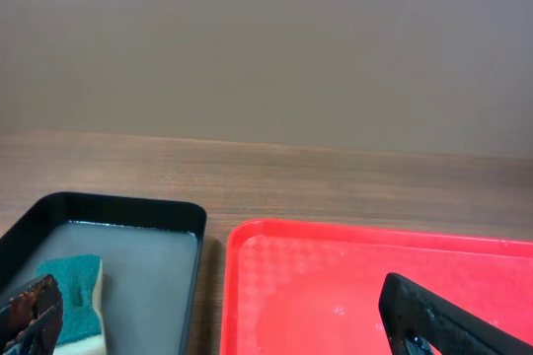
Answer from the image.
(1) Which way is the sponge from the gripper, left or right?
[A] left [B] right
Solution: [A] left
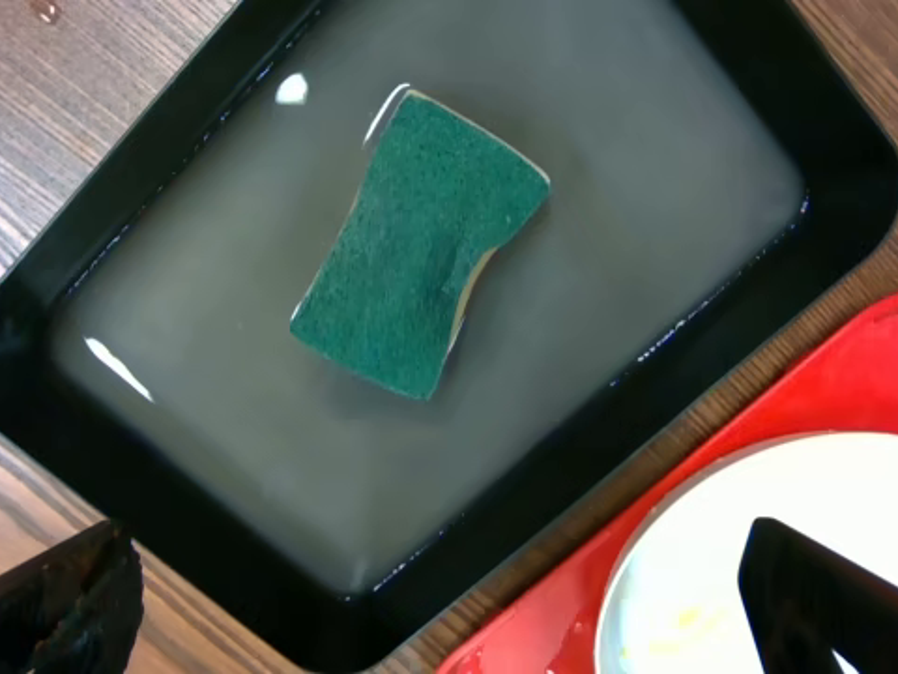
(2) Which way is the dark metal tray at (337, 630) from the gripper, left or right?
[A] left [B] right
Solution: [A] left
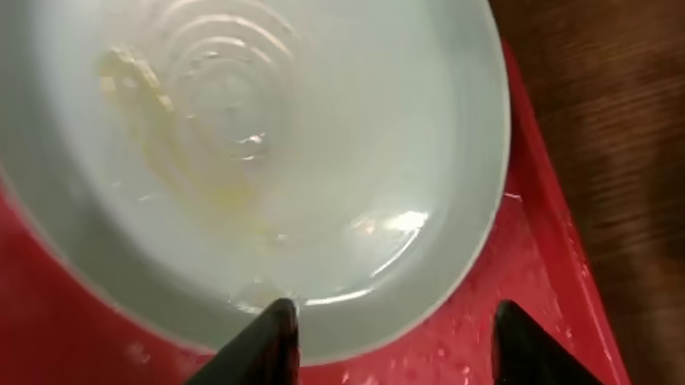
(3) Which way is the red tray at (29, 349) from the gripper, left or right?
[A] right [B] left
Solution: [B] left
